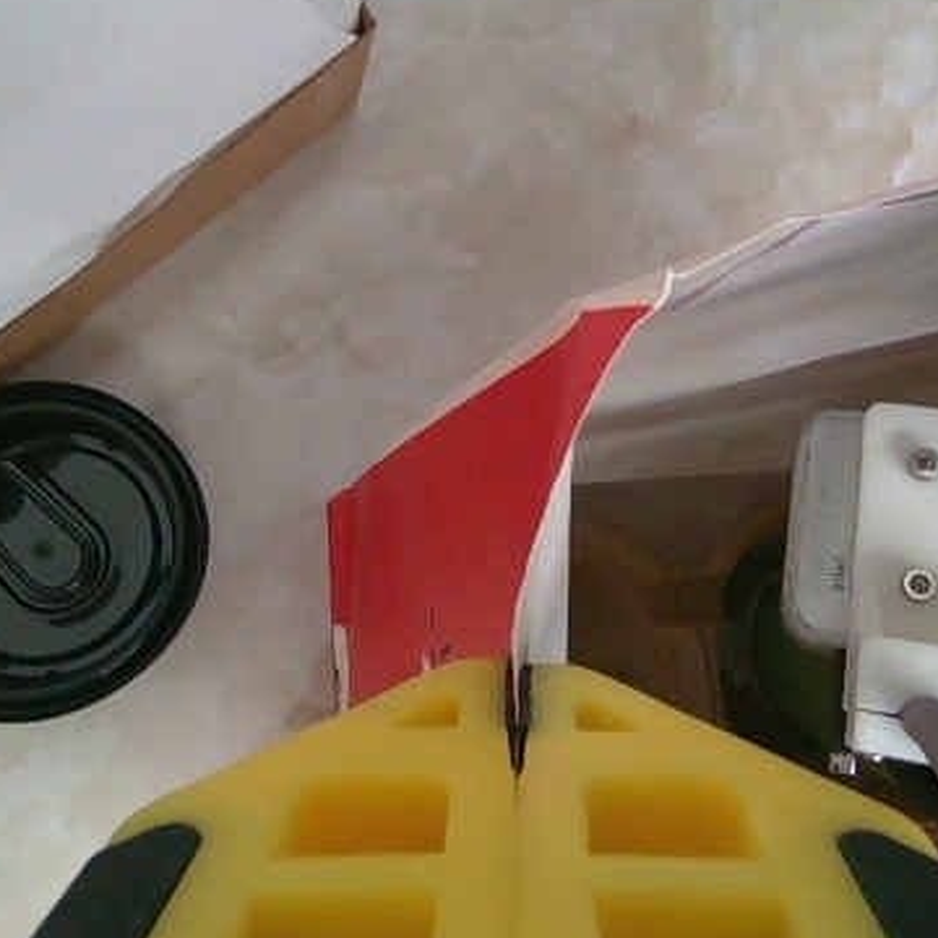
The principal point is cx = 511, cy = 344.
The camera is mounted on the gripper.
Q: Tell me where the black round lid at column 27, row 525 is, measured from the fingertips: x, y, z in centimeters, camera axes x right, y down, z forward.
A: (-13.5, 1.6, 18.9)
